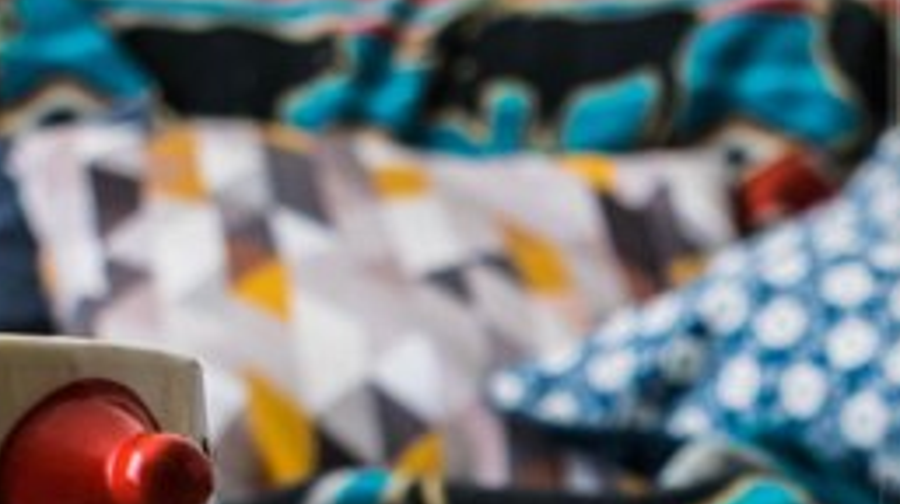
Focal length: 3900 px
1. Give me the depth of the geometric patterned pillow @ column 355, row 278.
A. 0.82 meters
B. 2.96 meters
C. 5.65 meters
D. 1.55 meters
D
